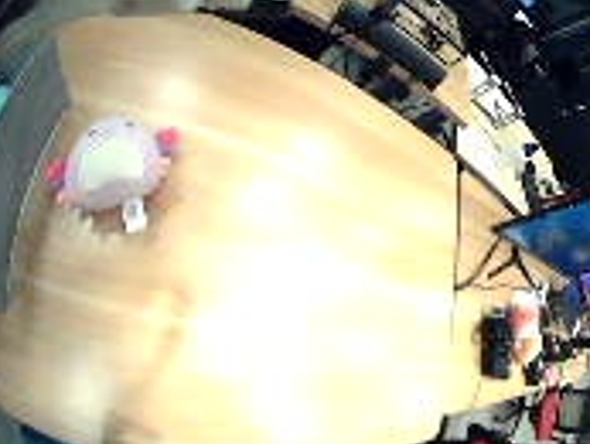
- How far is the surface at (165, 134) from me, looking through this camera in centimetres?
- 35.0 centimetres.
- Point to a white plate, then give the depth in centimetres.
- No white plate visible.
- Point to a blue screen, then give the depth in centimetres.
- (574, 230), 40.4 centimetres
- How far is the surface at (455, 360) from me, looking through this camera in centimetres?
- 51.3 centimetres.
